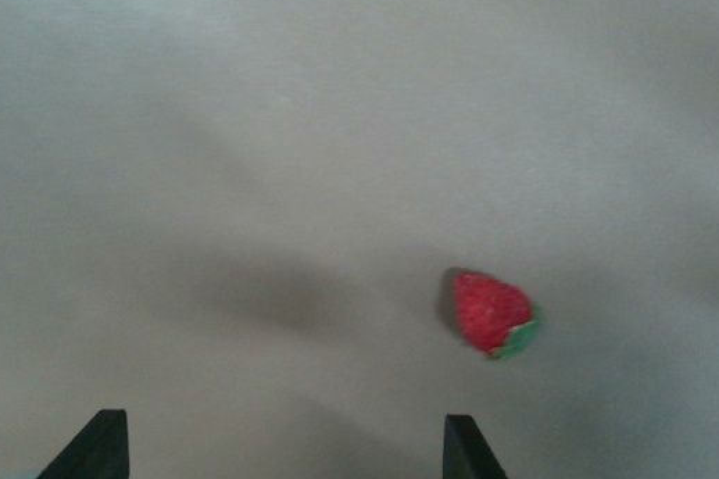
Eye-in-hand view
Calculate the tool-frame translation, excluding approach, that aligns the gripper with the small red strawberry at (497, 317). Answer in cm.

right by 8.0 centimeters; up by 2.7 centimeters

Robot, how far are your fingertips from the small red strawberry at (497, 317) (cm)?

9.9 centimeters

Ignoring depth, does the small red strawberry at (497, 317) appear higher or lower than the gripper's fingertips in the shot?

higher

